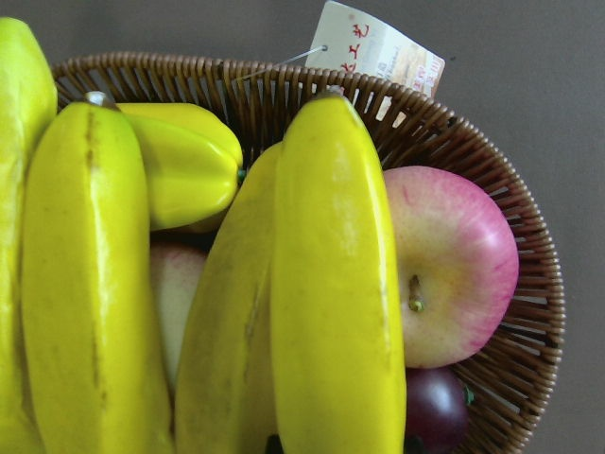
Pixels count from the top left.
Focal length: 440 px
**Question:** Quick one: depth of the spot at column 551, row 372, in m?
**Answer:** 0.196 m.

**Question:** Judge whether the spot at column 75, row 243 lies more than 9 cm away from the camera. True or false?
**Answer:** True.

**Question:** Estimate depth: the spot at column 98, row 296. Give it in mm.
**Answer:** 139 mm.

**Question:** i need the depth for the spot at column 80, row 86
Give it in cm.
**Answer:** 20.8 cm.

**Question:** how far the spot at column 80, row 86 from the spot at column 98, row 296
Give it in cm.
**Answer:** 11.9 cm.

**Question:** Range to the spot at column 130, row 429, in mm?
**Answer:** 143 mm.

